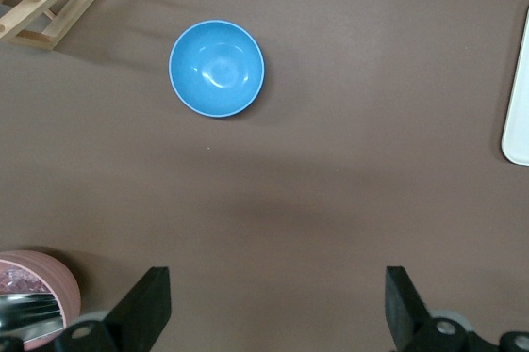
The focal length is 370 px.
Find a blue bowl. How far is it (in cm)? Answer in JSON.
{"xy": [216, 61], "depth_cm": 54.8}
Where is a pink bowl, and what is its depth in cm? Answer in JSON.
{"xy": [52, 273], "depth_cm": 54.2}
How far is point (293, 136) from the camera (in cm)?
57.6
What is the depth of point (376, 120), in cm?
57.1
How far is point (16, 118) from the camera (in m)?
0.577
